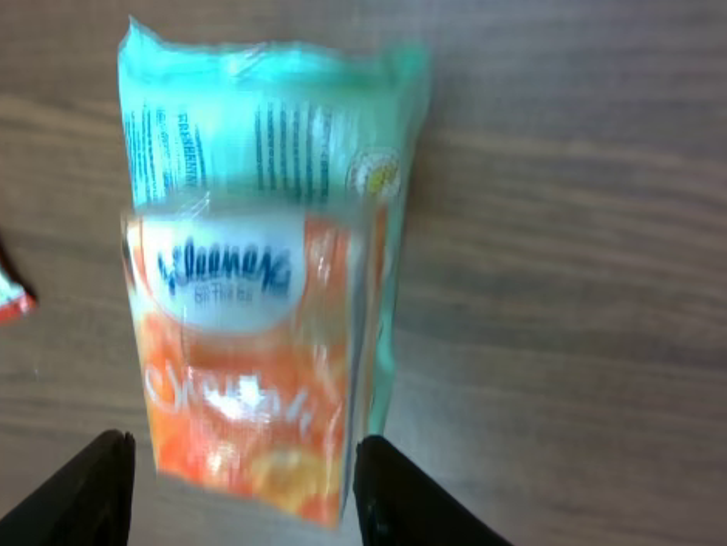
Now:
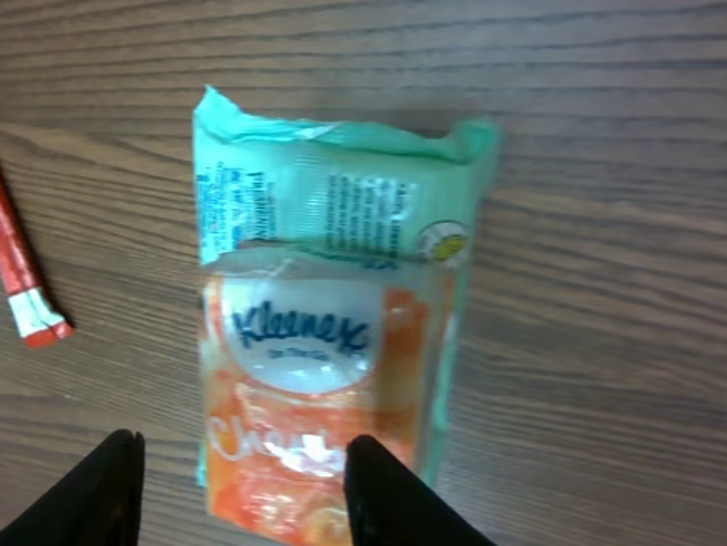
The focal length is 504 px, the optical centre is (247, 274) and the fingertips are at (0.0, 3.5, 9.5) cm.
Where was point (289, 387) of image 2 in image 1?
[218, 329]
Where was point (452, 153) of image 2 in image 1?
[379, 75]
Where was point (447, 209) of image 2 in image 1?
[377, 138]
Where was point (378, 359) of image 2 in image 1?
[301, 293]
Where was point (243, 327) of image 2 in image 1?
[168, 271]
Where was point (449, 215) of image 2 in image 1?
[378, 145]
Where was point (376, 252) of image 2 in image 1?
[308, 191]
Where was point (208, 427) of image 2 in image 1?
[145, 379]
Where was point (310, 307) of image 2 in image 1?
[231, 244]
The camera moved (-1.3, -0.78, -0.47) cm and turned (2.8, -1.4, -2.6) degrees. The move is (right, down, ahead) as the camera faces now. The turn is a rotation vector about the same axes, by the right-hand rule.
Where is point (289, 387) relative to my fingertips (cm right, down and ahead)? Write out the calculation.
In image 1: (218, 329)
Lens distortion: small
Corrected for the turn = (218, 329) rotated by (-2.8, 1.4, 2.6) degrees = (227, 353)
Shift in x = 227 - 289 = -62 px
Pixels from centre = 227 - 247 = -20 px
Depth = (focal length * move right - pixels from centre * move ahead) / shift = (504 * (-1.3) - (-20) * (-0.47)) / (-62) = (-655.2 - 9.4) / (-62) = -664.6 / (-62) = 10.7 cm
Right of the camera = (x - centre x) * depth / focal length = (289 - 247) * 10.7 / 504 = 0.9 cm
Down from the camera = (y - centre y) * depth / focal length = (387 - 274) * 10.7 / 504 = 2.4 cm
From the fingertips = (right, down, depth) - fingertips = (0.9, 2.4, 10.7) - (0.0, 3.5, 9.5) = (0.9, -1.1, 1.2) cm
Between the fingers? no
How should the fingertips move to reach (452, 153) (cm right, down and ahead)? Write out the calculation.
In image 1: (379, 75)
Lens distortion: small
Corrected for the turn = (379, 75) rotated by (-2.8, 1.4, 2.6) degrees = (398, 108)
Shift in x = 398 - 452 = -54 px
Pixels from centre = 398 - 247 = 151 px
Depth = (focal length * move right - pixels from centre * move ahead) / shift = (504 * (-1.3) - 151 * (-0.47)) / (-54) = (-655.2 - (-70.97)) / (-54) = -584.23 / (-54) = 10.8 cm
Right of the camera = (x - centre x) * depth / focal length = (452 - 247) * 10.8 / 504 = 4.4 cm
Down from the camera = (y - centre y) * depth / focal length = (153 - 274) * 10.8 / 504 = -2.6 cm
From the fingertips = (right, down, depth) - fingertips = (4.4, -2.6, 10.8) - (0.0, 3.5, 9.5) = (4.4, -6.1, 1.3) cm
Between the fingers? no
